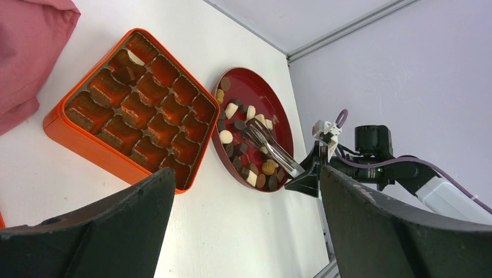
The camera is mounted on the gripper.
[request] will need to grip the orange gridded box seen at (134,119), how wide is it
Answer in cm.
[reply] about 18.3 cm
[request] Please compare the chocolate seen at (239,124) and the pink cloth seen at (38,21) and say which is nearer to the camera.
[reply] the pink cloth
[request] Along the viewing direction, how far away is the orange gridded box seen at (134,119)? Answer in cm.
[reply] about 33.3 cm
